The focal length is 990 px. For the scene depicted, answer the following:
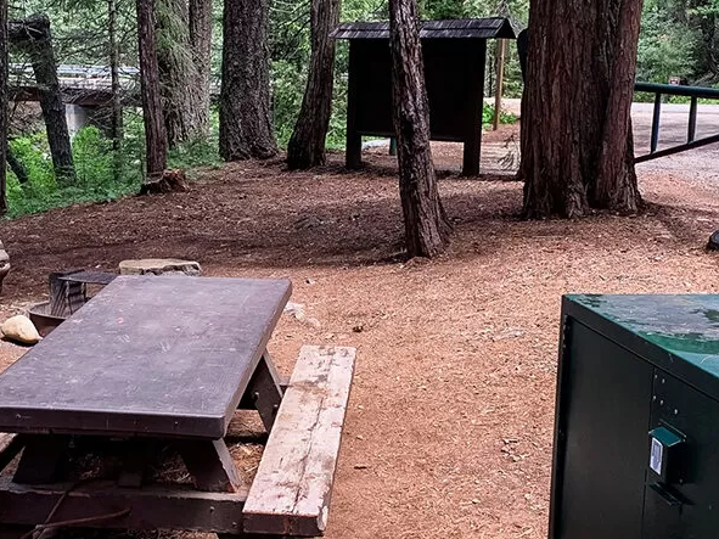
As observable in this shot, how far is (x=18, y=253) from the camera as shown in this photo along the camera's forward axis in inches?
385

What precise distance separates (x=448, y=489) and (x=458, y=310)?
2490mm

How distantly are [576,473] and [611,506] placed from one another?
0.20 m

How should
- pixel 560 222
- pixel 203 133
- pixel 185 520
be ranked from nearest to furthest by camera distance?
pixel 185 520
pixel 560 222
pixel 203 133

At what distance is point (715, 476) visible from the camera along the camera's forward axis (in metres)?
1.75

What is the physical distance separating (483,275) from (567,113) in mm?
1951

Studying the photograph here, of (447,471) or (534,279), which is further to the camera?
(534,279)

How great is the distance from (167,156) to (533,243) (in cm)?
995

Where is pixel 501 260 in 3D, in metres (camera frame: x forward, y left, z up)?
(7.63, -1.08, 0.06)

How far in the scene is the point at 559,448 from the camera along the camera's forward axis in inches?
97.0

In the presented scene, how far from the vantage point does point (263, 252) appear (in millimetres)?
9158

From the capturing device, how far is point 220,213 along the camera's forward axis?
441 inches

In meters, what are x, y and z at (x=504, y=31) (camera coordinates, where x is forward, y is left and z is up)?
(12.38, -1.77, 2.93)

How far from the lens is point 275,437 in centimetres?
408

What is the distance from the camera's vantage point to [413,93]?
7801 mm

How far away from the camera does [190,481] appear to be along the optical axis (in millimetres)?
4390

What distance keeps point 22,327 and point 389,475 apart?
3394 millimetres

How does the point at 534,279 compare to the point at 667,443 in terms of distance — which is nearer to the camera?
the point at 667,443

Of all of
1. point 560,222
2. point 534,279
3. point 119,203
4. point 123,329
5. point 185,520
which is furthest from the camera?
point 119,203

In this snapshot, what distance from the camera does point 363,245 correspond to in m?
9.10

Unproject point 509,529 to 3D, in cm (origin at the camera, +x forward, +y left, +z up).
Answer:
(397, -59, -104)

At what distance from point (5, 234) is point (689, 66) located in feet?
92.5

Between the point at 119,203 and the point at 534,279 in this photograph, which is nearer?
the point at 534,279
